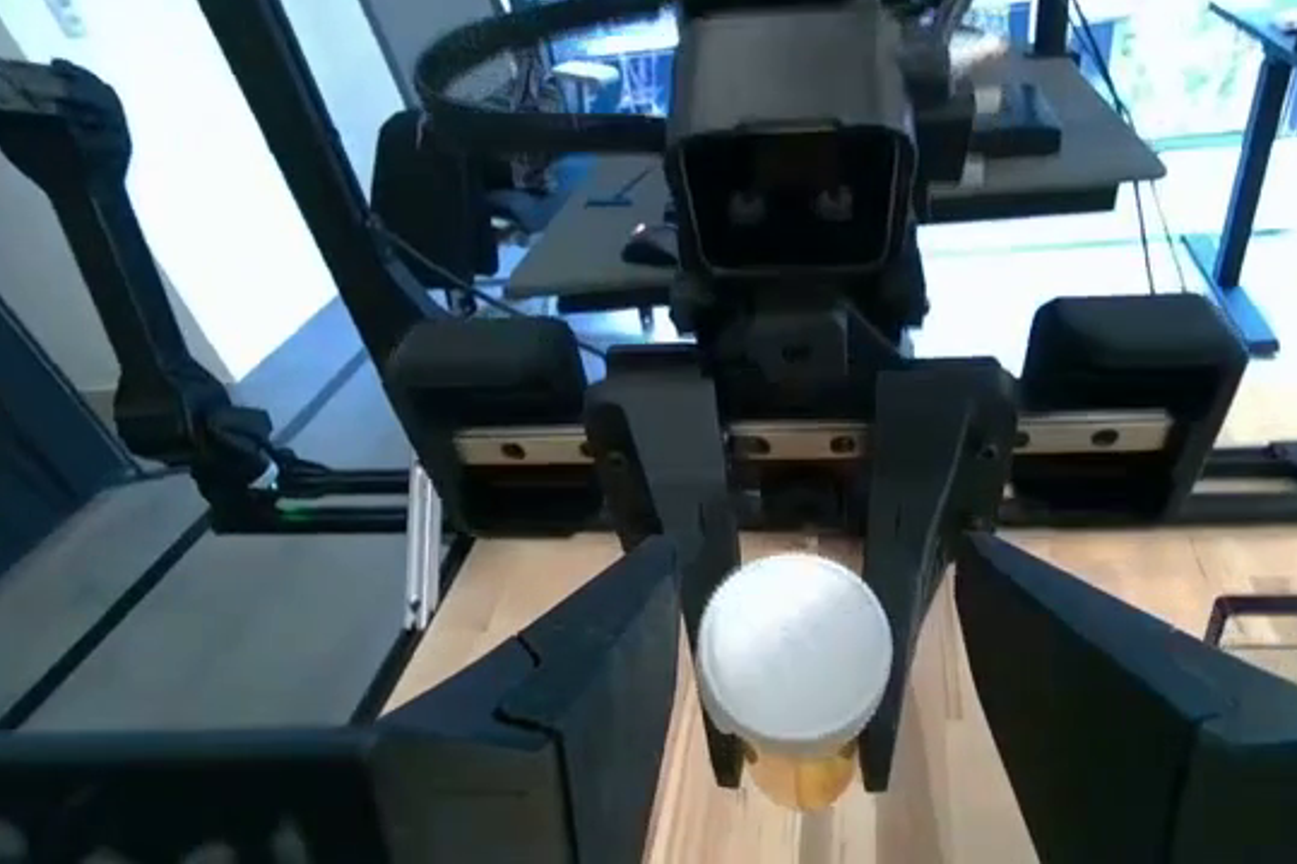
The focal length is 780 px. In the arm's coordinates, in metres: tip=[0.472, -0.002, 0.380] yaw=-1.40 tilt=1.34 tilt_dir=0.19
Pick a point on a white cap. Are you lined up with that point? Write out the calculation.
White cap: pixel (792, 648)
Spot straight below the gripper: (832, 586)
Error right in the image ≈ -0.006 m
Error up in the image ≈ -0.008 m
Image right, in the arm's axes = (cos(yaw), sin(yaw)) = (cos(-1.40), sin(-1.40)) = (0.170, -0.985)
Image up, in the arm's axes = (-sin(yaw), cos(yaw)) = (0.985, 0.170)
Move = error right × image right + error up × image up = -0.006 × (0.170, -0.985) + (-0.008) × (0.985, 0.170) = (-0.009, 0.005) m
Goal = tip + move = (0.472, -0.002) + (-0.009, 0.005) = (0.463, 0.003) m
Length of the move = √((-0.009)² + 0.005²) = 0.010 m
Lined up (within 0.02 m)? 0.010 < 0.02, so yes
